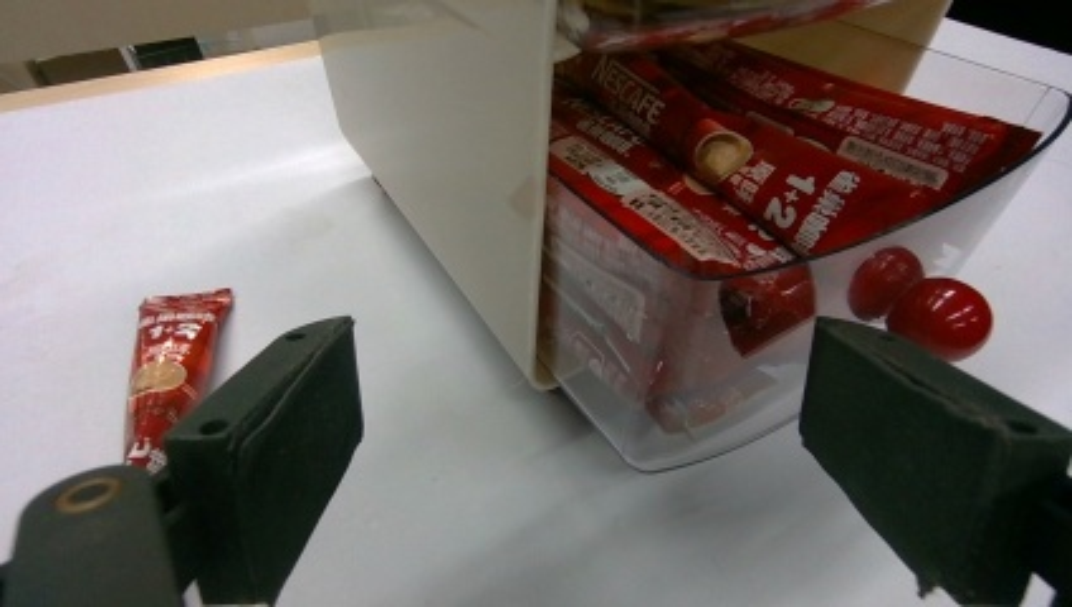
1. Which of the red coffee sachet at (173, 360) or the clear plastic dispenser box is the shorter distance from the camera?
The clear plastic dispenser box
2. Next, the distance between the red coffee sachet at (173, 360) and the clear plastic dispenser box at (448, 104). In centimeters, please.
Approx. 10.6cm
